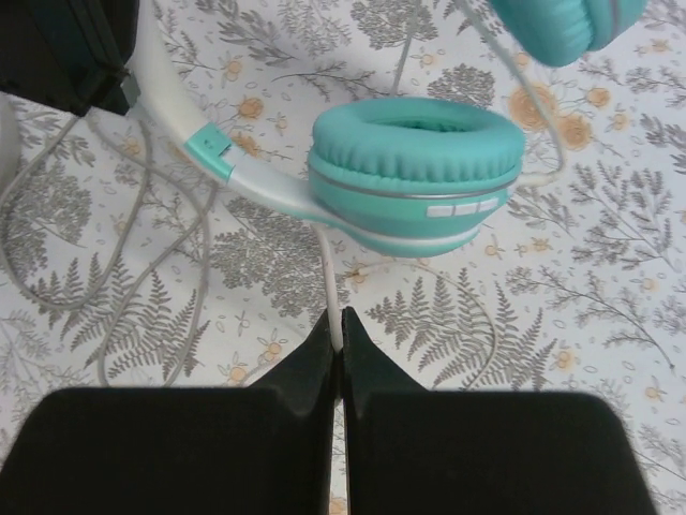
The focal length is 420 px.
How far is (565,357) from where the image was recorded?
34.6cm

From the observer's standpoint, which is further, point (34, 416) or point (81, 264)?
point (81, 264)

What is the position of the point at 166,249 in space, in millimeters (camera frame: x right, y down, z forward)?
(-147, -11, 349)

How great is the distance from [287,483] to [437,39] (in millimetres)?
389

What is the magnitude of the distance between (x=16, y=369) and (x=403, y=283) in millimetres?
327

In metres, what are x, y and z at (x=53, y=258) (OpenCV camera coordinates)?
(-0.242, -0.003, 0.348)

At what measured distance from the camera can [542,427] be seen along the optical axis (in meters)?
0.03

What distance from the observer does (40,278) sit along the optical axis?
1.138 ft

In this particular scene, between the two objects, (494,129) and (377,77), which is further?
(377,77)

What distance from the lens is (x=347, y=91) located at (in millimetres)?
356

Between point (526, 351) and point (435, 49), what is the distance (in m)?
0.27

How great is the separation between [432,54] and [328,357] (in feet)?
1.11

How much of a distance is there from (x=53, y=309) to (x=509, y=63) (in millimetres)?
437

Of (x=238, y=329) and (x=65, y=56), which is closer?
(x=65, y=56)

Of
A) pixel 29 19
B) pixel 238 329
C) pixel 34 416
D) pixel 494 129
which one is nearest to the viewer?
pixel 34 416

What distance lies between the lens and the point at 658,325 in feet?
1.14

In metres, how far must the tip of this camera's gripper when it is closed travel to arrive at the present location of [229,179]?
0.08

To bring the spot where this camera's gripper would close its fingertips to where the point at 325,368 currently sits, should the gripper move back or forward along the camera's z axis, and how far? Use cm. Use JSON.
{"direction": "back", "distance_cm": 5.9}

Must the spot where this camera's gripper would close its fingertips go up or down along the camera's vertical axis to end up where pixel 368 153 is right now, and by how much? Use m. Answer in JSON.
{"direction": "up", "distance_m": 0.058}

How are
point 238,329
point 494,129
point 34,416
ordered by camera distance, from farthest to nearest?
point 238,329 > point 494,129 > point 34,416

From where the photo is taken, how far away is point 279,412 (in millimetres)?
40

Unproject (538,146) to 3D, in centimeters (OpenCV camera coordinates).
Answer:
(16.5, -9.8, 35.4)

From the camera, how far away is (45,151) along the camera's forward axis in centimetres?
34.5

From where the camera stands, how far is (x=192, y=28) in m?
0.36

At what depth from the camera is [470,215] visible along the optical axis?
15.9 centimetres

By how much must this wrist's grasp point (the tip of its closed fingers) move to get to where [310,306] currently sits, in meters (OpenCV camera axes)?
(-0.026, 0.017, 0.198)

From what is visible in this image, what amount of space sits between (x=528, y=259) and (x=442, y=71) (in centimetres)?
17.5
